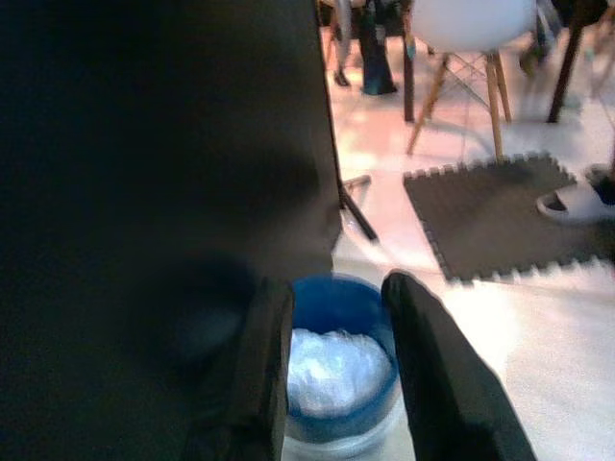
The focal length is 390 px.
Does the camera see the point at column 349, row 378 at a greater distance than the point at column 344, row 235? No.
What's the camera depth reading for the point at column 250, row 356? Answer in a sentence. I'd estimate 2.8 in.
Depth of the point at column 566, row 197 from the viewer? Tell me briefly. Maybe 46.0 in.
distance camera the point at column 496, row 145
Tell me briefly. 56.4 in or so.
